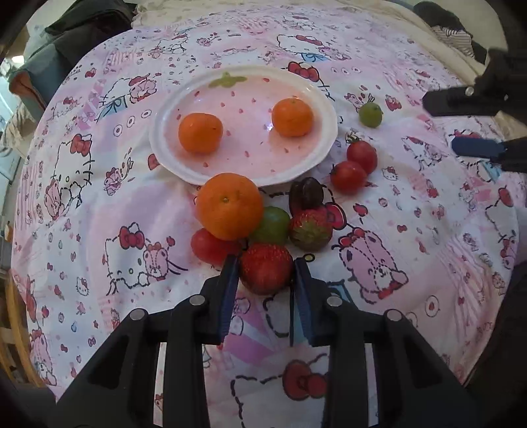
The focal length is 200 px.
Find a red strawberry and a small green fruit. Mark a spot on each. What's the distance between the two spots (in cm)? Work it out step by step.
Red strawberry: pixel (266, 265), depth ≈ 10.4 cm
Small green fruit: pixel (370, 113), depth ≈ 20.0 cm
Offset across the image ≈ 19.4 cm
Depth offset = 20.0 - 10.4 = 9.6 cm
Straight-line distance = sqrt(offset across the image^2 + depth offset^2) = sqrt(19.4^2 + 9.6^2) = 21.6 cm
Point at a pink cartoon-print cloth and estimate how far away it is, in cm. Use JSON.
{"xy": [425, 243], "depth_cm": 13.1}
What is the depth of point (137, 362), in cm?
4.1
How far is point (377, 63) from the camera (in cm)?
25.7
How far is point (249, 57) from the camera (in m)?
0.251
